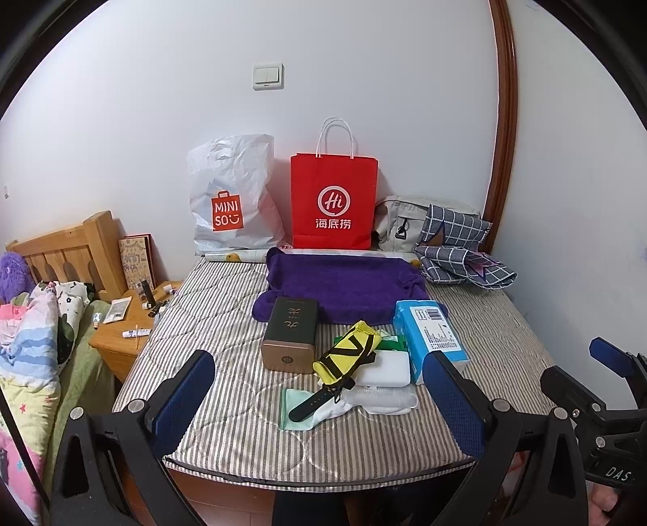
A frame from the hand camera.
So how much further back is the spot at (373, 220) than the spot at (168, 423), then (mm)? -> about 607 mm
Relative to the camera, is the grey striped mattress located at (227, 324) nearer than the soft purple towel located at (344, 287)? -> yes
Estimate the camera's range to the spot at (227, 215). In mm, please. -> about 592 mm
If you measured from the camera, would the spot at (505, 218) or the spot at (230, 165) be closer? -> the spot at (230, 165)
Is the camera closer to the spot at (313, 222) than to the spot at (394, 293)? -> no
